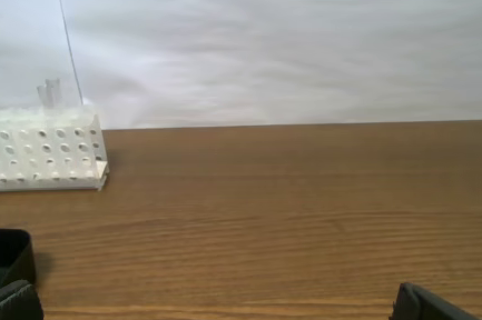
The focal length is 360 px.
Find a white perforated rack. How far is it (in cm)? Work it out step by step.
Pixel: (18, 149)
Opposite edges: (20, 108), (23, 188)
Size in pixels = sqrt((23 - 20)^2 + (188 - 108)^2) = 80 px
True size: about 10.0 cm
Distance = focal length * true size / size in pixels = 360 * 10.0 / 80 = 45.0 cm
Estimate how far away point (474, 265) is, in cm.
33.6
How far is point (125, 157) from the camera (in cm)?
53.4
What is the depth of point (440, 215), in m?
0.402
